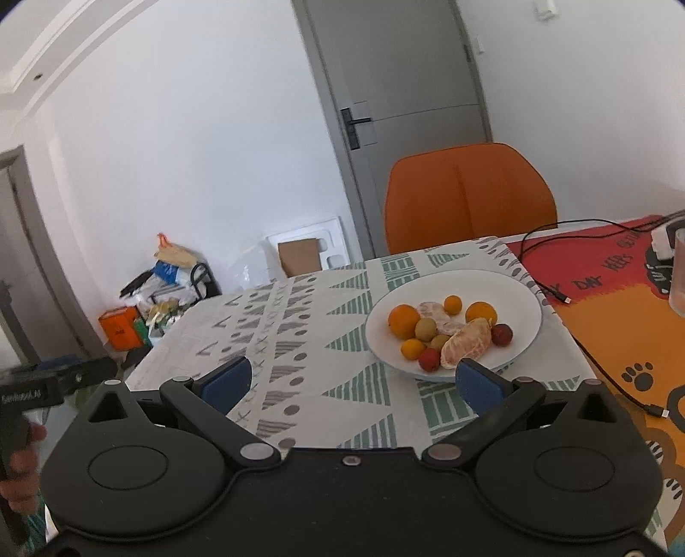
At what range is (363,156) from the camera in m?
1.647

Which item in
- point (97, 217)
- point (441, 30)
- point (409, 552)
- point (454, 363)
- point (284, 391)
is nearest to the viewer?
point (409, 552)

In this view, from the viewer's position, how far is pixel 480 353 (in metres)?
0.312

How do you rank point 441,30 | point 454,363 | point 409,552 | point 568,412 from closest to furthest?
1. point 409,552
2. point 568,412
3. point 454,363
4. point 441,30

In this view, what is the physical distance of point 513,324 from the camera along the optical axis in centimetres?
33.0

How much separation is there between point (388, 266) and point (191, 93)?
5.753 feet

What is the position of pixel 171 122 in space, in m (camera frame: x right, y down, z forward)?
(-1.112, -0.990, 1.565)

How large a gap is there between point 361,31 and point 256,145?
2.880ft

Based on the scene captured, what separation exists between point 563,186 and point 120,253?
9.000 ft

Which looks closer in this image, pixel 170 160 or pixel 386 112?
pixel 386 112

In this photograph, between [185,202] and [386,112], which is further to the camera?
[185,202]

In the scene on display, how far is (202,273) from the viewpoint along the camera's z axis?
1.899 m

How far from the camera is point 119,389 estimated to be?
71mm

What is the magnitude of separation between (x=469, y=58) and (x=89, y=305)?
333.5 centimetres

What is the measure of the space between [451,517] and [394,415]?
26.9cm

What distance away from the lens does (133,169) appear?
1.692m

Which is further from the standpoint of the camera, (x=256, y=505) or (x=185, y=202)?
(x=185, y=202)

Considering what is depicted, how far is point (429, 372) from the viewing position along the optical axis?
318 millimetres

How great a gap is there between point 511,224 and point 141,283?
7.078ft

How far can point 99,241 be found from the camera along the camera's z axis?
6.313 ft

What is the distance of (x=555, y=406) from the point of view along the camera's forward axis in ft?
0.236

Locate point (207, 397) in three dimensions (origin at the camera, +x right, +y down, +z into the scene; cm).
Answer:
(-4.8, 3.8, 9.5)

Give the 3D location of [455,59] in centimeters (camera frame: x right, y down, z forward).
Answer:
(56.8, -122.1, 137.3)
